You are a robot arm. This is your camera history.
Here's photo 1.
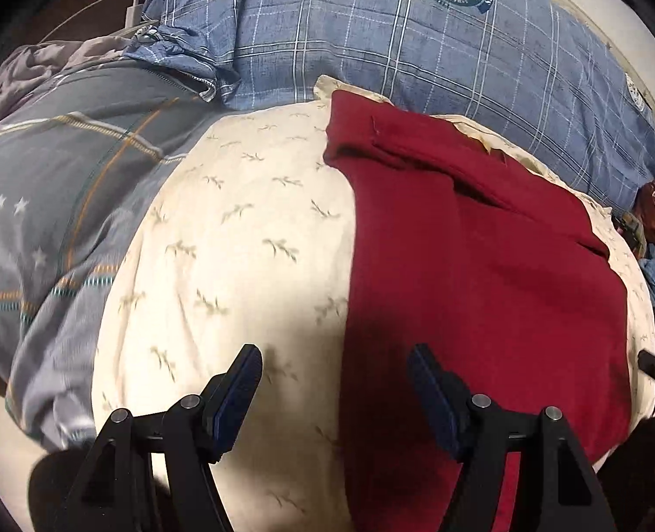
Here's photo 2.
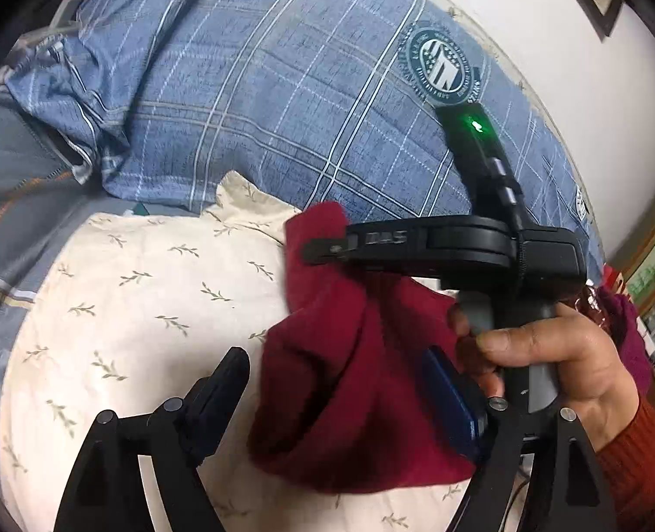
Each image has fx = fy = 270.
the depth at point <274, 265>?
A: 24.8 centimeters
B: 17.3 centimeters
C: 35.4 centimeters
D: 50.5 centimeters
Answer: A
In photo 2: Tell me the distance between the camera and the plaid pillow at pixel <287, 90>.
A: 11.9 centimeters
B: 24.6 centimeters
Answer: B
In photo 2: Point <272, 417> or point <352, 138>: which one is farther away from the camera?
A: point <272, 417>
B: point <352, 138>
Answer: B
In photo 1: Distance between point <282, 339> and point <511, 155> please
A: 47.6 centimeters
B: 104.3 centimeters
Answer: A
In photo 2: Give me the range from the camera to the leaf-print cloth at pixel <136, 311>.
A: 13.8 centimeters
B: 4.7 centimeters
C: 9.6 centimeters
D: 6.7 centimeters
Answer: A
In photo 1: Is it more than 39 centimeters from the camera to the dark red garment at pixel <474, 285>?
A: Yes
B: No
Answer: B
